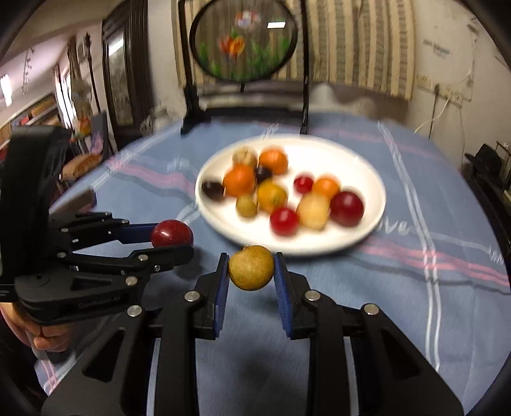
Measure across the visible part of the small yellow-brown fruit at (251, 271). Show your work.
Real size ≈ 2.7 cm
Endpoints: (251, 246), (251, 291)
Apparent size = 291 − 246 = 45 px
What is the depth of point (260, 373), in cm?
11.1
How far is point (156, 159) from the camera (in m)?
0.401
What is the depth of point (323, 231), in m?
0.209
